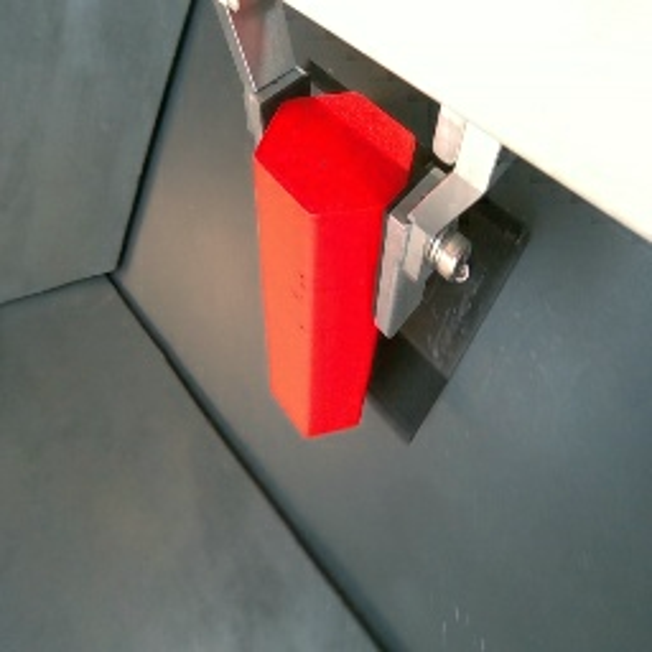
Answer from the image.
- How far does the camera sit from the spot at (72, 329), in cm? Tell me briefly.
- Around 37.5 cm.
- the spot at (340, 225) further from lens than the spot at (21, 406)
True or false?
- False.
- What is the distance between the spot at (418, 569) and the spot at (72, 329), measured point to point, in cm? Tell me briefly.
- Roughly 34.3 cm in a straight line.
- What depth would a depth sensor at the camera report for the spot at (131, 431), in cm? Answer in a sentence.
- It's roughly 33.7 cm from the lens.
- Determine whether the spot at (561, 416) or the spot at (418, 569) is closer to the camera. Answer in a sentence.
- That would be the spot at (561, 416).
- Find the distance between the spot at (500, 314) and the camera. Report lengths in cm. Tell me briefly.
- Maybe 23.2 cm.
